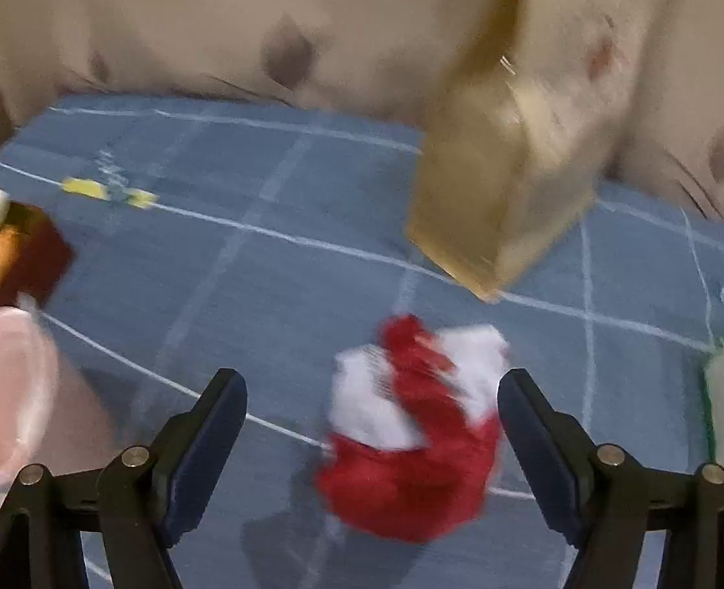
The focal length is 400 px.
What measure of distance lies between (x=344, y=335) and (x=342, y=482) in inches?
3.91

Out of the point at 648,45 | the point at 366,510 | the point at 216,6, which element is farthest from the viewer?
the point at 216,6

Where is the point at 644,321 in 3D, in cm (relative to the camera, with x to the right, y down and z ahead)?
(20.3, 2.3, 23.5)

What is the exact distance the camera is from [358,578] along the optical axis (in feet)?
0.52

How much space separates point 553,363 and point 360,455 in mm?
136

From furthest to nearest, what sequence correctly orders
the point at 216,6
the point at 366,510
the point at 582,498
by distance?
the point at 216,6 > the point at 366,510 > the point at 582,498

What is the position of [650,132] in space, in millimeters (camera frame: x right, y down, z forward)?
(262, -142, 270)

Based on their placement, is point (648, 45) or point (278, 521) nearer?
point (278, 521)

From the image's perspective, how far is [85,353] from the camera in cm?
22.1

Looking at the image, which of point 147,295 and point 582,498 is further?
point 147,295

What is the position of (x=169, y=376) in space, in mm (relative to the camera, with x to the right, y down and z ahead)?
(-114, 50, 215)

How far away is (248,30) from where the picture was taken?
1.032 ft

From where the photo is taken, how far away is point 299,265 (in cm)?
26.3

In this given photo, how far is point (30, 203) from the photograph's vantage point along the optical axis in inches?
12.09

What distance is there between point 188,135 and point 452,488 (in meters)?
0.38

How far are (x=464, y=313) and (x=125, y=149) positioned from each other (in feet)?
1.21

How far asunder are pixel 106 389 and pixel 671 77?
48.1 cm

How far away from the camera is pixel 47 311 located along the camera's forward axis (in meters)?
0.24

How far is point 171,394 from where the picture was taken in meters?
0.21

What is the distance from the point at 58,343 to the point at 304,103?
0.32 meters

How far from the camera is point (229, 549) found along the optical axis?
16.3 cm

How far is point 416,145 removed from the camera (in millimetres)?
335

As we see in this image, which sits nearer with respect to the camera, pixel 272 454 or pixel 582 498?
pixel 582 498
